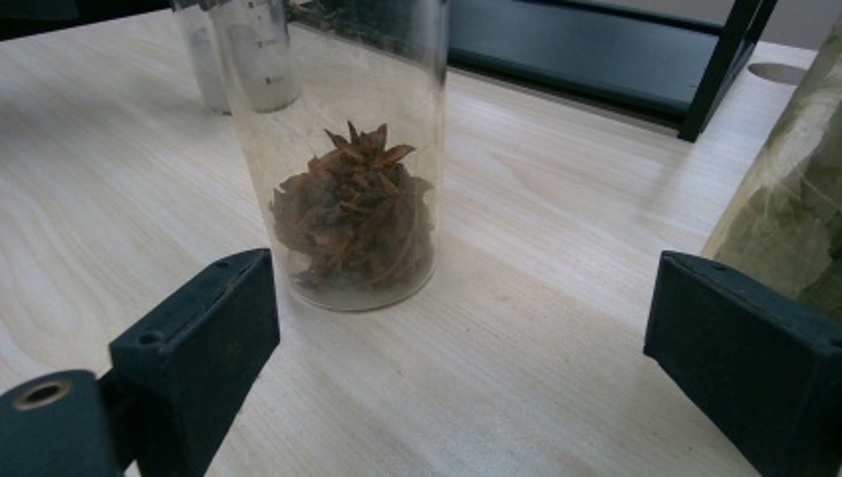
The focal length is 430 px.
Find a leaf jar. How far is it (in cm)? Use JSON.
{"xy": [340, 132], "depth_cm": 11.6}
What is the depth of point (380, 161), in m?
0.12
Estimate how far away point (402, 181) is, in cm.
13.1
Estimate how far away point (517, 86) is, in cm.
31.1
